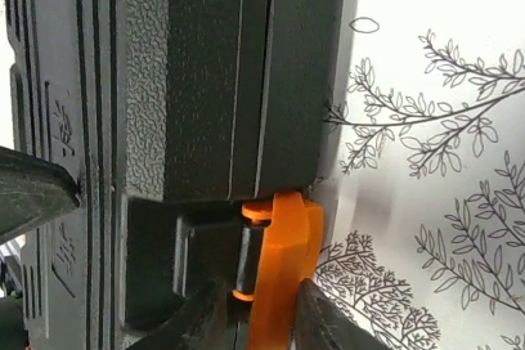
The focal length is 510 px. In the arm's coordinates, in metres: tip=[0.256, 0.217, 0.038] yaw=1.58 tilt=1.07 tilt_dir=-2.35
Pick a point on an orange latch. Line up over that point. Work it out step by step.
Orange latch: at (292, 238)
Spot straight below the gripper: (259, 288)
Gap right in the image ≈ 0.011 m
Gap up in the image ≈ 0.017 m
Image right, in the arm's axes = (cos(yaw), sin(yaw)) = (cos(1.58), sin(1.58)) = (-0.009, 1.000)
Image up, in the arm's axes = (-sin(yaw), cos(yaw)) = (-1.000, -0.009)
Move = gap right · image right + gap up · image up = 0.011 · (-0.009, 1.000) + 0.017 · (-1.000, -0.009) = (-0.017, 0.011) m
Goal = tip + move = (0.256, 0.217) + (-0.017, 0.011) = (0.239, 0.228) m
Distance to move = √((-0.017)² + 0.011²) = 0.02025 m
Lined up already (within 0.02 m)? 0.02025 ≥ 0.02, so no
